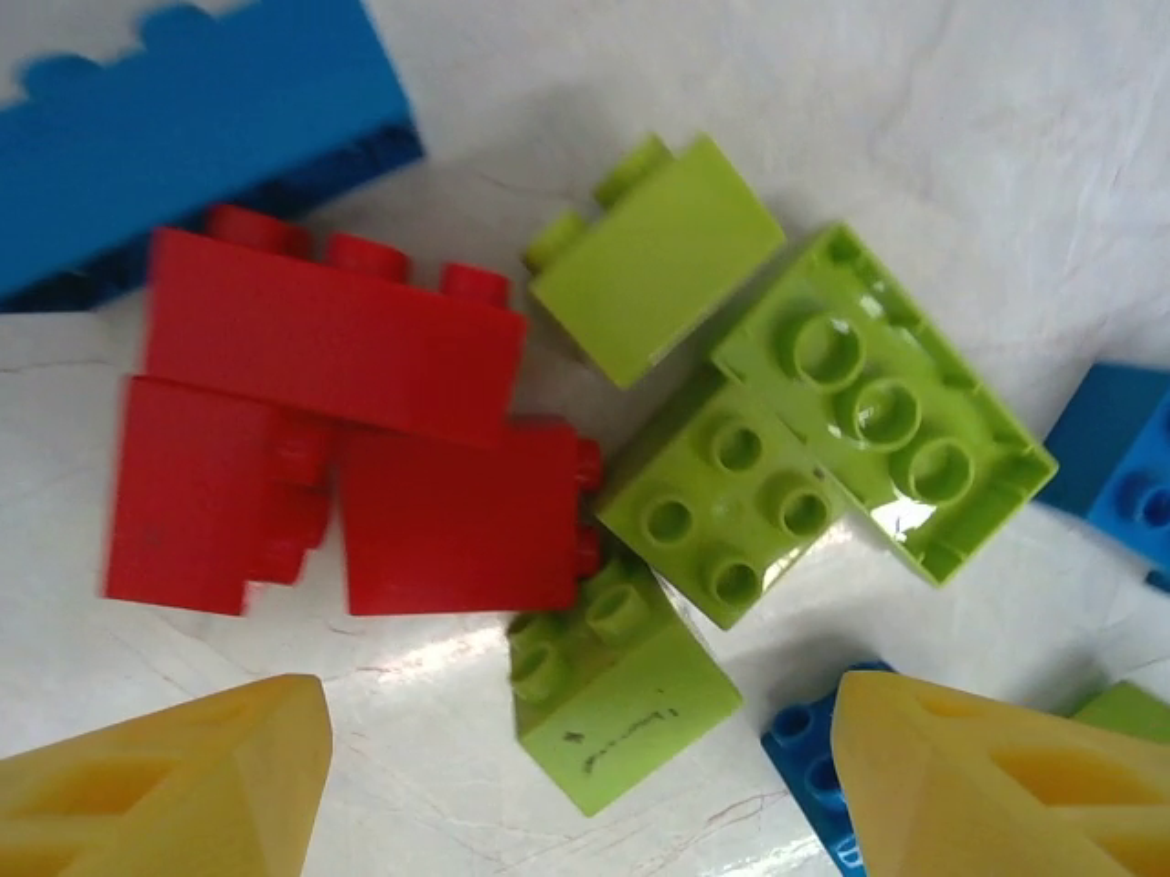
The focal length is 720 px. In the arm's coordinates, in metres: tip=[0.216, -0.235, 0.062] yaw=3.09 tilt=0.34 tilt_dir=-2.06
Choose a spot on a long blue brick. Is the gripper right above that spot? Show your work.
Long blue brick: pixel (185, 119)
Where the gripper would land: (558, 639)
Error right in the image ≈ -0.047 m
Error up in the image ≈ 0.076 m
Image right, in the arm's axes = (cos(yaw), sin(yaw)) = (cos(3.09), sin(3.09)) = (-0.999, 0.052)
Image up, in the arm's axes = (-sin(yaw), cos(yaw)) = (-0.052, -0.999)
Move = error right * image right + error up * image up = -0.047 * (-0.999, 0.052) + 0.076 * (-0.052, -0.999) = (0.043, -0.078) m
Target = tip + move = (0.216, -0.235) + (0.043, -0.078) = (0.259, -0.313) m
Length of the move = sqrt(0.043^2 + (-0.078)^2) = 0.089 m
Lined up (within 0.02 m)? 0.089 >= 0.02, so no
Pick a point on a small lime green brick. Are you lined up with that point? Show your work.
Small lime green brick: pixel (613, 686)
Where the gripper would land: (558, 639)
Error right in the image ≈ 0.007 m
Error up in the image ≈ -0.005 m
Image right, in the arm's axes = (cos(yaw), sin(yaw)) = (cos(3.09), sin(3.09)) = (-0.999, 0.052)
Image up, in the arm's axes = (-sin(yaw), cos(yaw)) = (-0.052, -0.999)
Move = error right * image right + error up * image up = 0.007 * (-0.999, 0.052) + (-0.005) * (-0.052, -0.999) = (-0.007, 0.005) m
Target = tip + move = (0.216, -0.235) + (-0.007, 0.005) = (0.209, -0.230) m
Length of the move = sqrt((-0.007)^2 + 0.005^2) = 0.009 m
Lined up (within 0.02 m)? 0.009 < 0.02, so yes
